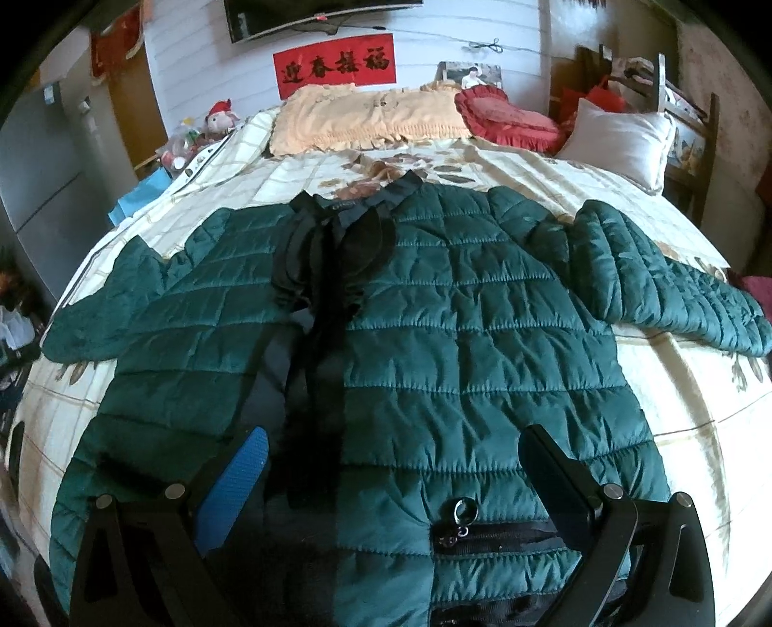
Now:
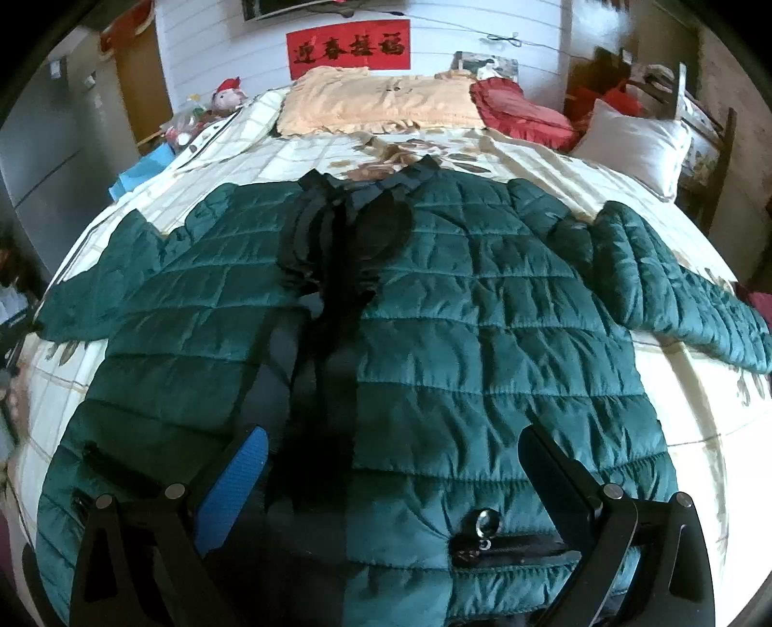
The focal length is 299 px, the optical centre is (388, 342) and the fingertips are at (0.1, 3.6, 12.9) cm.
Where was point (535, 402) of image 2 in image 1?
[511, 398]
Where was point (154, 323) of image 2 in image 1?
[162, 342]
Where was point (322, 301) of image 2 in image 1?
[312, 315]
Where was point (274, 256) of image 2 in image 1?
[269, 276]
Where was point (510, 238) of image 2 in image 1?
[488, 246]
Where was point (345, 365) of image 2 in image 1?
[333, 372]
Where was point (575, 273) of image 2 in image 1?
[552, 274]
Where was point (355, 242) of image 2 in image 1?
[342, 259]
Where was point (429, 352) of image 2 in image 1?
[409, 357]
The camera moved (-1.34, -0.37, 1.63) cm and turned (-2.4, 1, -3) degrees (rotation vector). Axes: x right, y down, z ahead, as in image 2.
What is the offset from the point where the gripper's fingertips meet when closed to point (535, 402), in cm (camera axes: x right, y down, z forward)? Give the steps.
Same point in image 1: (511, 398)
Lens distortion: too large to triangulate
Depth by eye ≈ 14.6 cm
Right of the camera ≈ 8.0 cm
Down from the camera ≈ 3.3 cm
From the fingertips = (right, down, depth) - fingertips = (8.0, 3.3, 14.6) - (0.1, 3.6, 12.9) = (7.9, -0.3, 1.7) cm
Would closing now pinch that exact spot? no
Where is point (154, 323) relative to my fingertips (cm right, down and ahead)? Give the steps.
Same point in image 1: (162, 342)
Lens distortion: too large to triangulate
Depth by eye ≈ 18.8 cm
Right of the camera ≈ -19.1 cm
Down from the camera ≈ -1.6 cm
From the fingertips = (right, down, depth) - fingertips = (-19.1, -1.6, 18.8) - (0.1, 3.6, 12.9) = (-19.2, -5.2, 5.9) cm
Would closing now pinch that exact spot? no
